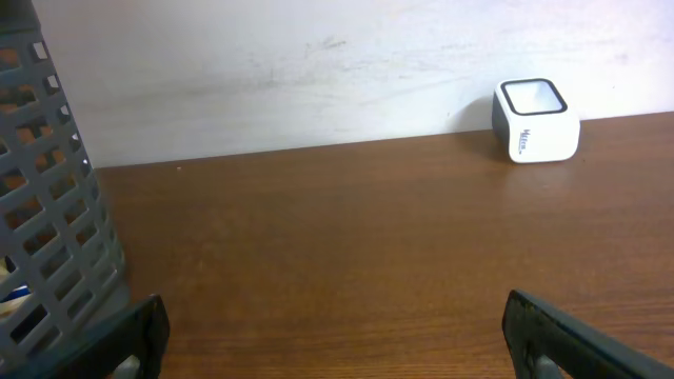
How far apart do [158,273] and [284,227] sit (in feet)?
0.493

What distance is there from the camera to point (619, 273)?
302 millimetres

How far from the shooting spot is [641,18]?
508mm

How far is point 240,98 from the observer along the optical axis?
0.606 meters

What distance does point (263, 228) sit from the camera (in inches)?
17.00

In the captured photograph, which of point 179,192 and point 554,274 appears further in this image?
point 179,192

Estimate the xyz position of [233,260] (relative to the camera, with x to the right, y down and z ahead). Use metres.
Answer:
(-0.119, 0.080, 0.386)

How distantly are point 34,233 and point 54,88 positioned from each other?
0.109 m

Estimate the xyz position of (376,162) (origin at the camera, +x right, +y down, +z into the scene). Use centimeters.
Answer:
(6.1, -4.4, 55.1)

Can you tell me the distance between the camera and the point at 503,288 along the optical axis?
30.4 centimetres

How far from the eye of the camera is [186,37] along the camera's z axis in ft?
1.835

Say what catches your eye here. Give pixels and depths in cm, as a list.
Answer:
- basket wall (43, 190): 24.4 cm
- scanner (535, 120): 46.2 cm

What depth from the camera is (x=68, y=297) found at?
0.268m

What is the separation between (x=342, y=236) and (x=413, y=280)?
10.4 cm

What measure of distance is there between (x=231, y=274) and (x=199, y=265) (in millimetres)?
46

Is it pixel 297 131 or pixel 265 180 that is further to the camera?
pixel 297 131

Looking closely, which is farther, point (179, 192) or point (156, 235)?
point (179, 192)

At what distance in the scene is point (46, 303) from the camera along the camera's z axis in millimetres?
249
